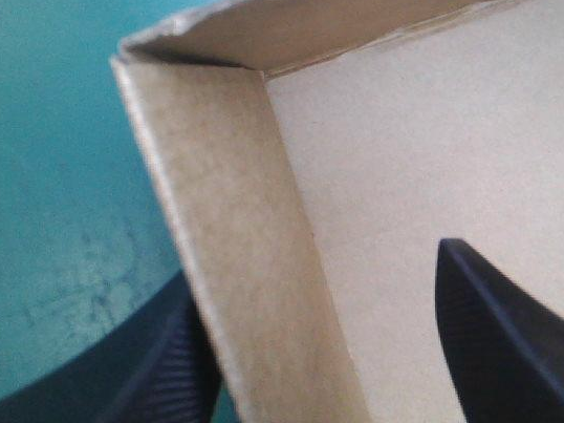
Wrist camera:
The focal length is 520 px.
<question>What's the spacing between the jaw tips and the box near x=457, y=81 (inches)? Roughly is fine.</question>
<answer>4</answer>
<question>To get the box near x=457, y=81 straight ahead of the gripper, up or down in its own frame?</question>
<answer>up</answer>
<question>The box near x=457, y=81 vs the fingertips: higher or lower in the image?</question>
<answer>higher</answer>
